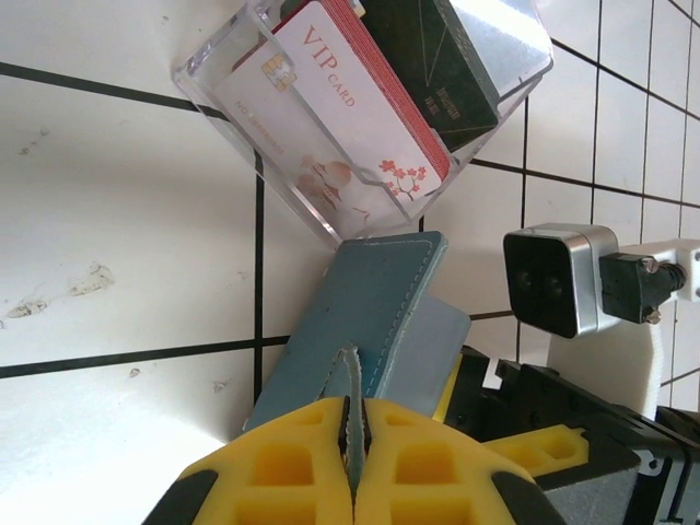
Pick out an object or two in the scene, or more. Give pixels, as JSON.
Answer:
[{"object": "flat teal-blue leather card holder", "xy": [371, 294]}]

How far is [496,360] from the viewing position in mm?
298

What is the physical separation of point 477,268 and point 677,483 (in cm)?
16.5

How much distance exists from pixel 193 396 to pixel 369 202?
0.11 m

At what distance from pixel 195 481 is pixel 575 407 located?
0.495ft

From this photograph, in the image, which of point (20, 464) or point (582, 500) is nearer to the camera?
point (582, 500)

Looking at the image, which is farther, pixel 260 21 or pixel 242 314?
pixel 242 314

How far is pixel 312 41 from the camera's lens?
0.16 meters

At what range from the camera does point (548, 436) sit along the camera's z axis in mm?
134

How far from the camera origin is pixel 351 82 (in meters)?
0.16

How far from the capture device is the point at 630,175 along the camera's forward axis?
0.40m

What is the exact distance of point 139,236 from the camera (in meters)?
0.17

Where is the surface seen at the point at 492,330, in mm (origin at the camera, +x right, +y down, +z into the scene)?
(99, 45, 294)

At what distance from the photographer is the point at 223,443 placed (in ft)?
0.62

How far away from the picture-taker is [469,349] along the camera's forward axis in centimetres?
21.8

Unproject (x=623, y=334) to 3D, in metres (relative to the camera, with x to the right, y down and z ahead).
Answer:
(0.108, 0.027, 0.167)

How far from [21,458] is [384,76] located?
188 millimetres

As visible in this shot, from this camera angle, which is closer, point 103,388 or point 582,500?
point 582,500
